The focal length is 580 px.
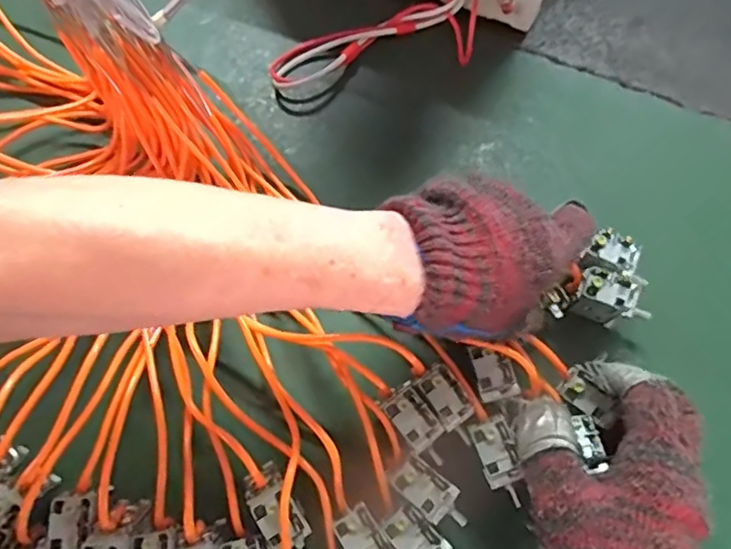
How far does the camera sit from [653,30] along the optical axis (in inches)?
21.78

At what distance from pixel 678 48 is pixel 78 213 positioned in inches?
21.40

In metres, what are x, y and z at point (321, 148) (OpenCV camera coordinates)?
(-0.037, -0.107, 0.494)

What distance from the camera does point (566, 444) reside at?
32.0 cm

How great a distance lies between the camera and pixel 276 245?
28.2 cm

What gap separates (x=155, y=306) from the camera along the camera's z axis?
0.870 feet

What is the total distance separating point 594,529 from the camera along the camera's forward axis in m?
0.297

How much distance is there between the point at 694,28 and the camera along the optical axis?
554mm

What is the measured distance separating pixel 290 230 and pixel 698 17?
49.9 centimetres

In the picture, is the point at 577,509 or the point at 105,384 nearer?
the point at 577,509

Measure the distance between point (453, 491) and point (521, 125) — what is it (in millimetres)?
316

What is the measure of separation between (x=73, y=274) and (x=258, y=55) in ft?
1.128

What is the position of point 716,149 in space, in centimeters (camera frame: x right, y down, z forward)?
(30.0, -10.7, 49.9)

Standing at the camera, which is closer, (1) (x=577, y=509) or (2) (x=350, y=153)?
(1) (x=577, y=509)

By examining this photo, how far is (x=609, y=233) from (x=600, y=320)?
0.063m

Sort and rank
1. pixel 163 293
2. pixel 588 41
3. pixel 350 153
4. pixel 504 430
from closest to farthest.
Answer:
pixel 163 293 < pixel 504 430 < pixel 350 153 < pixel 588 41

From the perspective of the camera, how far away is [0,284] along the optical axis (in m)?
0.227

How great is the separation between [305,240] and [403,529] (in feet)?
0.584

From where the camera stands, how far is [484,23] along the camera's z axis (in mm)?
550

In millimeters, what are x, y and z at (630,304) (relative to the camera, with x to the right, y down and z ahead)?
(179, 20, 396)

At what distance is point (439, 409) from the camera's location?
36.5 cm

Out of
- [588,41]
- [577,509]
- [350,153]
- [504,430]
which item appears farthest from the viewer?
[588,41]

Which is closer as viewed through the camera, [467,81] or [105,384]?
[105,384]
